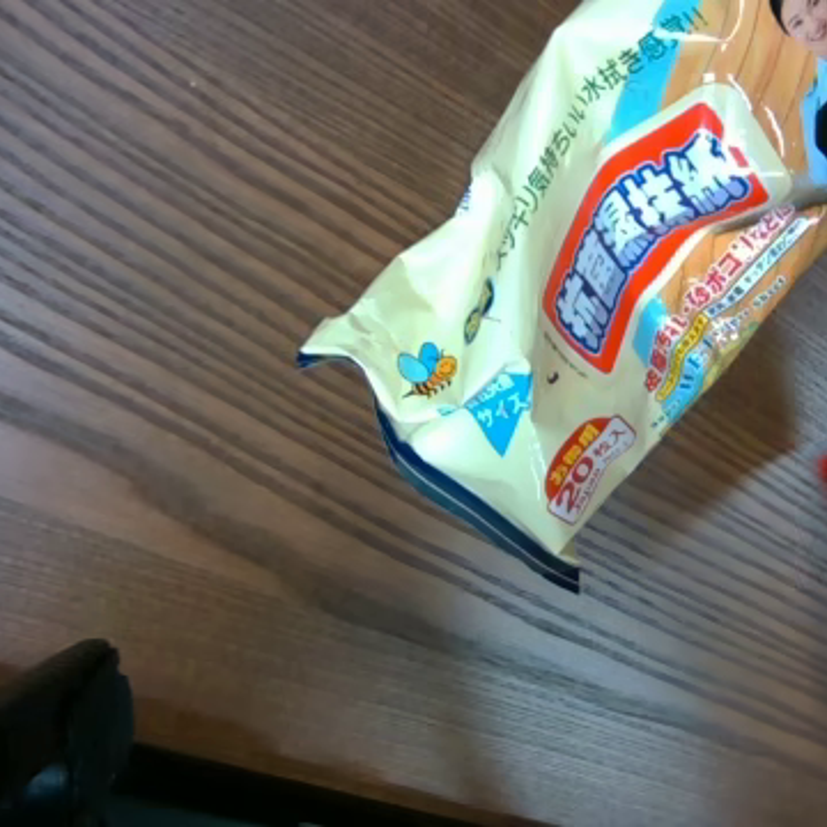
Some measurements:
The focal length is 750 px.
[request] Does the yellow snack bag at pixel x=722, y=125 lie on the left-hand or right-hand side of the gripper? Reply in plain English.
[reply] From what I can see, right.
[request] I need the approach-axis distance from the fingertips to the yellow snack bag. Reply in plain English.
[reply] Around 0.151 m forward.
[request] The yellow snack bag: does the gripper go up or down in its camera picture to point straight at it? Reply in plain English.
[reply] It has to go up to point at the yellow snack bag.
